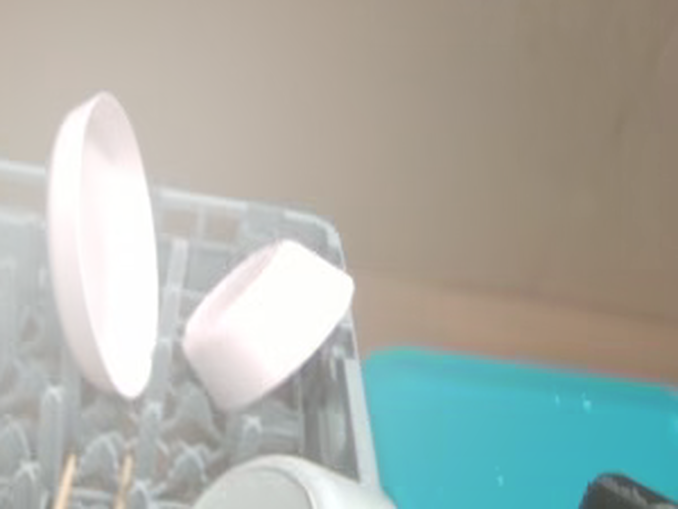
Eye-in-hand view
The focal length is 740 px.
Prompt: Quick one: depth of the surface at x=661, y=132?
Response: Its depth is about 66.4 centimeters.

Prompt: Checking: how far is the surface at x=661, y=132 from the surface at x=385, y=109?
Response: It's about 23.4 centimeters.

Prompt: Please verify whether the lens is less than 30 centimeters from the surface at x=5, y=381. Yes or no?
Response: no

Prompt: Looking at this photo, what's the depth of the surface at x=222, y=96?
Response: About 61.5 centimeters.

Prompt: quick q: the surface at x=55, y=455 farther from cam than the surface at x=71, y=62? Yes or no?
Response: no

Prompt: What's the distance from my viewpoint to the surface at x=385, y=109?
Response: I'd estimate 63.3 centimeters.

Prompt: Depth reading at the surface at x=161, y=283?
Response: I'd estimate 55.9 centimeters.

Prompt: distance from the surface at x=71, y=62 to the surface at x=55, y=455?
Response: I get 34.7 centimeters.

